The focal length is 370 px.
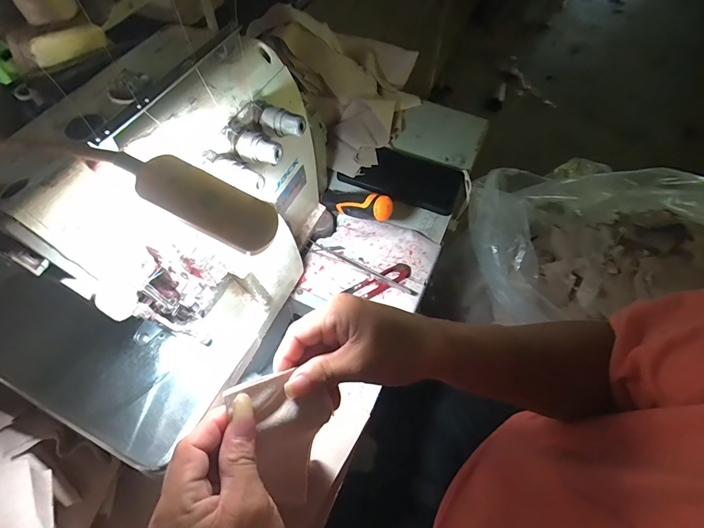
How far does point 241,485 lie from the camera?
7.35 inches

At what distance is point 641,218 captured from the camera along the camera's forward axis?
0.458 m

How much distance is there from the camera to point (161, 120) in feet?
0.789

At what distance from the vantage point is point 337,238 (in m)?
0.460

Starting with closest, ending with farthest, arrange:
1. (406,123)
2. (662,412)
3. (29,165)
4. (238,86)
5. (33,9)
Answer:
(29,165), (662,412), (238,86), (33,9), (406,123)

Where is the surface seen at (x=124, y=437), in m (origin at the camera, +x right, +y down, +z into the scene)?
(-0.156, 0.119, 0.252)

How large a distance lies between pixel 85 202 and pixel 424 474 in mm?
466

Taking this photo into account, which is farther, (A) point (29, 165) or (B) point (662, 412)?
(B) point (662, 412)

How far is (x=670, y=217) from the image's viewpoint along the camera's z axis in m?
0.429

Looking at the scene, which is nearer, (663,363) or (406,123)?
(663,363)

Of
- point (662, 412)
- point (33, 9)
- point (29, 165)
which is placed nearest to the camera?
point (29, 165)

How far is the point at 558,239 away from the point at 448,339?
385mm

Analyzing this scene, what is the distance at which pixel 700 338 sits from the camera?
0.738 ft

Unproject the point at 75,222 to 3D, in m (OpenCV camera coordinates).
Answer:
(-0.152, -0.023, 0.201)

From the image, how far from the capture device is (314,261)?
442 millimetres

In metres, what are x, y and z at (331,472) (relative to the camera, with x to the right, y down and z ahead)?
(-0.019, 0.187, 0.328)

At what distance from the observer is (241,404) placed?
21.2 centimetres

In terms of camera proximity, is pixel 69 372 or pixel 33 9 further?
pixel 33 9

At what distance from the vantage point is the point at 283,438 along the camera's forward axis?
0.325 m

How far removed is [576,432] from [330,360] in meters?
0.209

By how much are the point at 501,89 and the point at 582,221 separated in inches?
58.34

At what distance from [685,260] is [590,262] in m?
0.098

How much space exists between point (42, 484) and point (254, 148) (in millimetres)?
284
